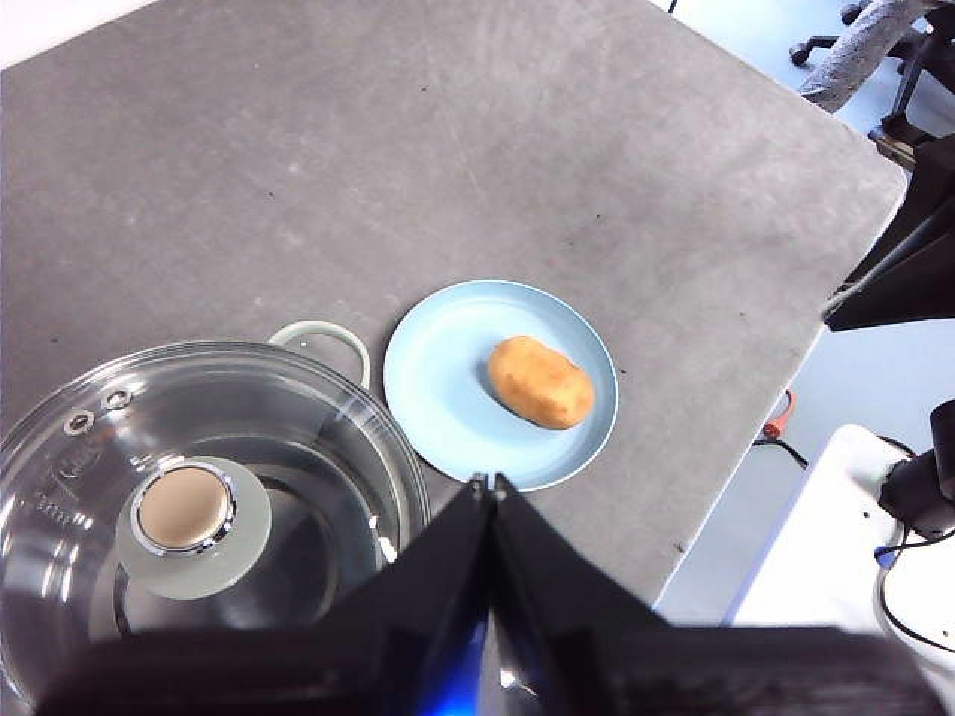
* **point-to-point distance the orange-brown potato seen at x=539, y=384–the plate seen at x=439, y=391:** 8.6 cm
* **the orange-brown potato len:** 9.5 cm
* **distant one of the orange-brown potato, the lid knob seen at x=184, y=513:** the orange-brown potato
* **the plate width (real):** 20.1 cm
